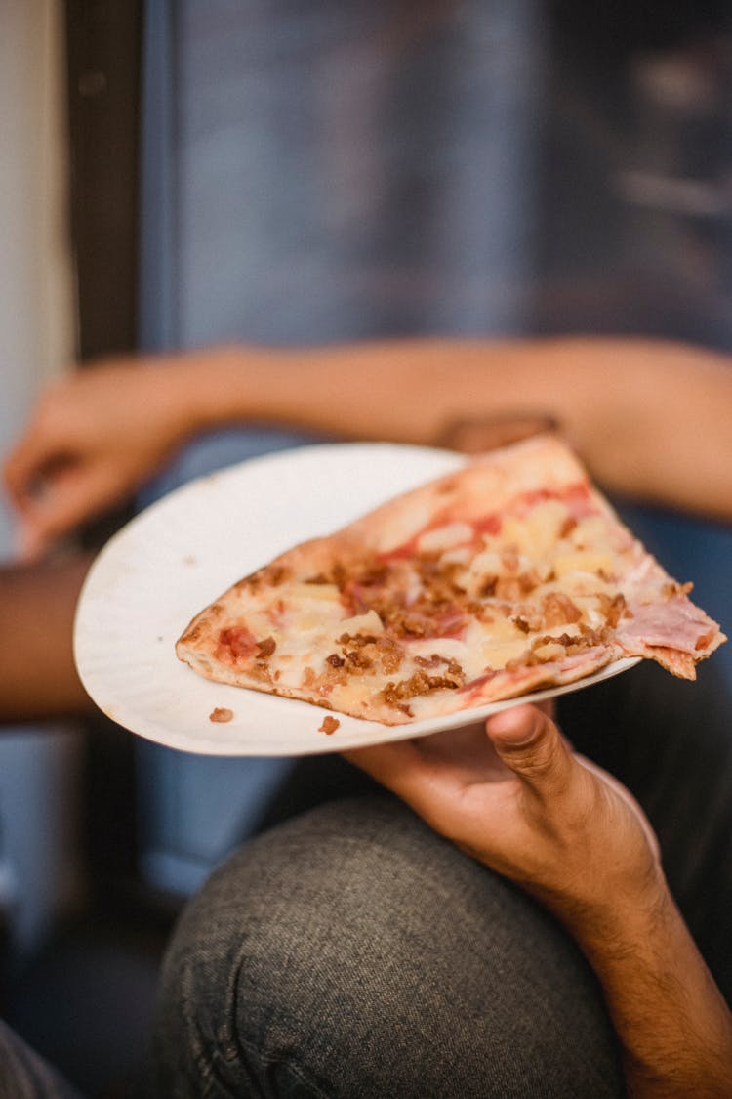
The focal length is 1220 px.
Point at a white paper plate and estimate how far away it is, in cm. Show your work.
Pixel: (206, 566)
Opposite edges: (93, 694), (457, 456)
Size in the image = √((457 - 93)² + (694 - 456)²) = 435 px
True size ≈ 16.9 cm
Distance from the camera = focal length × true size / size in the image = 1220 × 16.9 / 435 = 47.4 cm
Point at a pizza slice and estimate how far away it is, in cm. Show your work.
Pixel: (457, 598)
Opposite edges: (176, 647), (689, 585)
Size in the image = √((689 - 176)² + (647 - 585)²) = 517 px
True size ≈ 19.8 cm
Distance from the camera = focal length × true size / size in the image = 1220 × 19.8 / 517 = 46.7 cm
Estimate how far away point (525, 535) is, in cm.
51.1
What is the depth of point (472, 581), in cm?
48.8
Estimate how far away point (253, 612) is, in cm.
45.8
